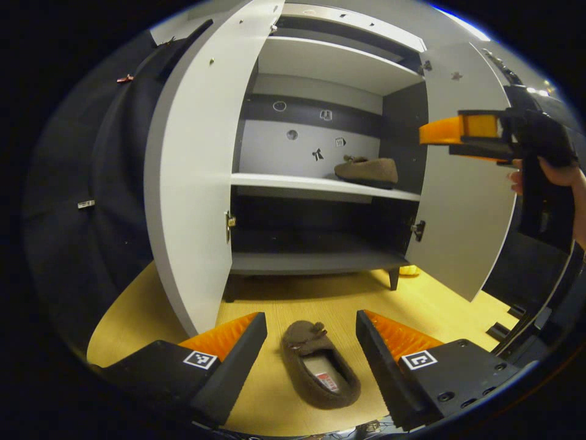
From where the camera is, is the spot at (190, 189) the more distant one compared to the spot at (424, 322)? Answer yes or no.
no
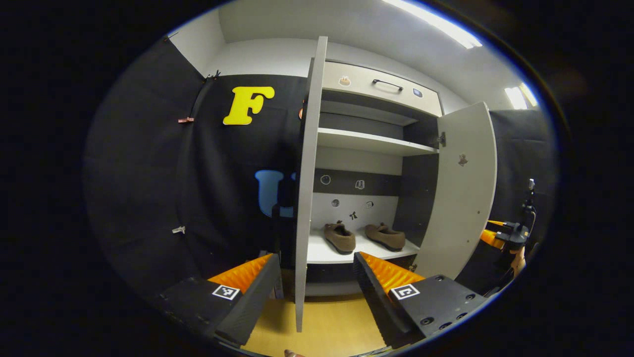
From where the camera is, is the spot at (214, 89) the more distant one compared to the spot at (330, 242)? Answer yes or no.
yes
